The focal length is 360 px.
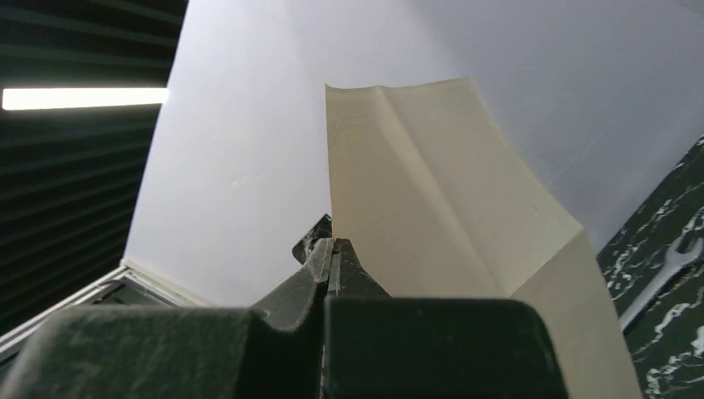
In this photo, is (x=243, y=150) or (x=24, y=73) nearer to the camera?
(x=243, y=150)

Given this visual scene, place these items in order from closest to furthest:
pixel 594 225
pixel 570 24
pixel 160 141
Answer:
pixel 570 24 < pixel 594 225 < pixel 160 141

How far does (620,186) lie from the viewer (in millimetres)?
659

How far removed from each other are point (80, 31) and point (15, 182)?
0.890m

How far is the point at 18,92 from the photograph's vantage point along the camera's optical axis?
1690 millimetres

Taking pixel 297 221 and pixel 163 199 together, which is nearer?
pixel 297 221

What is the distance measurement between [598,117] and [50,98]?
7.755ft

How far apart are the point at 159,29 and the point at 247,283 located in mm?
2339

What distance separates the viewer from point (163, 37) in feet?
8.271

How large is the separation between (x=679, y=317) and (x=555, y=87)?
398 mm

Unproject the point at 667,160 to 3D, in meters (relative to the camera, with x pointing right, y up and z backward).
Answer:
(0.541, 0.074, -0.610)

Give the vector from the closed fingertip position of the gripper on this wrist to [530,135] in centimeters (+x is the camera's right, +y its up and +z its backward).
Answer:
(33.8, 14.3, -51.7)

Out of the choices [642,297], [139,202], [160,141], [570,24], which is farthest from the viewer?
[139,202]

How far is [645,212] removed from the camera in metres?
0.596

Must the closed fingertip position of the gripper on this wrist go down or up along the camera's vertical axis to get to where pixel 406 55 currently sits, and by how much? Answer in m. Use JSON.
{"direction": "up", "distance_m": 0.293}

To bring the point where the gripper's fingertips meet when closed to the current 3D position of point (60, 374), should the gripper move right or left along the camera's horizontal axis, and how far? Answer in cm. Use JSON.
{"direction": "left", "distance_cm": 1.6}

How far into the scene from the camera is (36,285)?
2314mm

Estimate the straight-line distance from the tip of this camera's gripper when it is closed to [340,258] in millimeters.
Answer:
32

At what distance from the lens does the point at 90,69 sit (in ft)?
6.935

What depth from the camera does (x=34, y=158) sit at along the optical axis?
1.967 m

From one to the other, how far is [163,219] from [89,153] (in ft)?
6.106

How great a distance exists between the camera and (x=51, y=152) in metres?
2.054

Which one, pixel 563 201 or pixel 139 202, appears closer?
pixel 563 201

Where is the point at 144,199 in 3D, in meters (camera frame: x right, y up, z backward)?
(-0.529, 0.008, -0.907)

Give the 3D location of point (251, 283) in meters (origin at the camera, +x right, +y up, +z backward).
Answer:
(-0.259, -0.206, -0.917)

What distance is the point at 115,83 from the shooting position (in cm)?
232.8

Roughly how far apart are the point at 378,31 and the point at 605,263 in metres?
0.583
